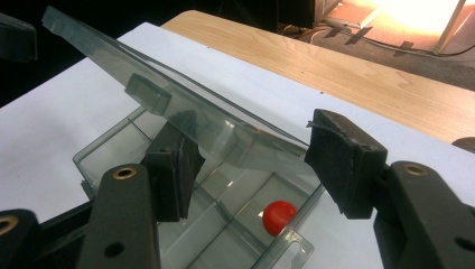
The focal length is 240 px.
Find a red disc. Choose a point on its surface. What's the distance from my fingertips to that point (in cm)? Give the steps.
Where the fingertips would meet: at (256, 148), depth: about 11.2 cm
Red disc: at (279, 211), depth: about 19.6 cm
Ahead = object depth - fingertip depth = 19.6 - 11.2 = 8.4 cm
Right of the fingertips: about 2.5 cm
Down from the fingertips: about 5.5 cm
Distance = sqrt(ahead^2 + right^2 + down^2) = sqrt(8.4^2 + 2.5^2 + 5.5^2) = 10.3 cm
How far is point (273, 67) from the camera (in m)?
0.36
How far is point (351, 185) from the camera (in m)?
0.08
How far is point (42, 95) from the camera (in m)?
0.40
